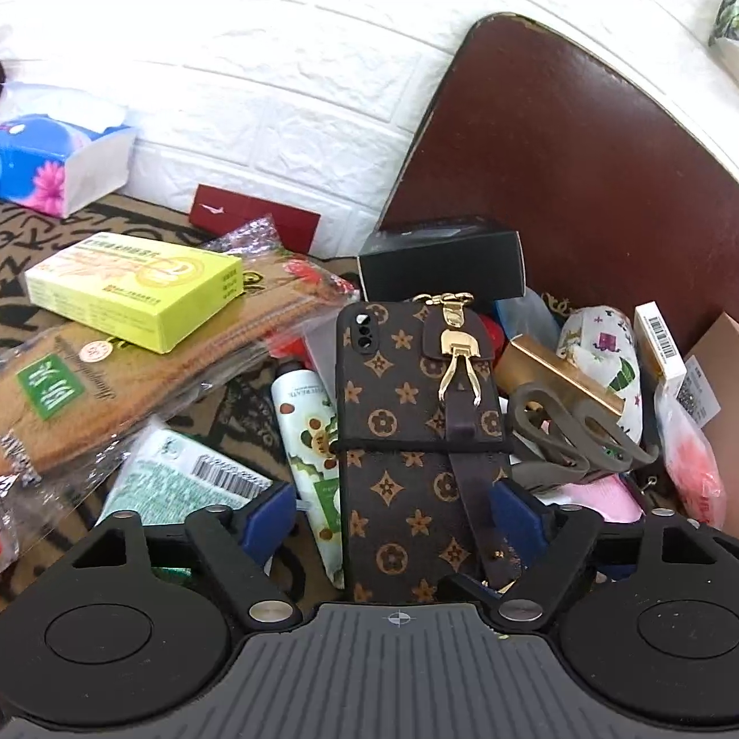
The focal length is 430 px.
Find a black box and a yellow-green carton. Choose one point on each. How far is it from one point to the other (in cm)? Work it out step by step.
Black box: pixel (441, 264), depth ≈ 24.9 cm
Yellow-green carton: pixel (133, 290), depth ≈ 16.2 cm
Difference across the image ≈ 14.9 cm
Depth difference = 24.9 − 16.2 = 8.7 cm
Straight-line distance = √(difference across the image² + depth difference²) = √(14.9² + 8.7²) = 17.3 cm
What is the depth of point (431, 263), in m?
0.25
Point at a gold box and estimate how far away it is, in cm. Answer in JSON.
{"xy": [555, 370], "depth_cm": 23.6}
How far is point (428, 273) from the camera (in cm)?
25.2
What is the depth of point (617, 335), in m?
0.28
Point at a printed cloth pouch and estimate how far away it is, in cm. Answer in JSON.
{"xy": [600, 353], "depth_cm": 26.6}
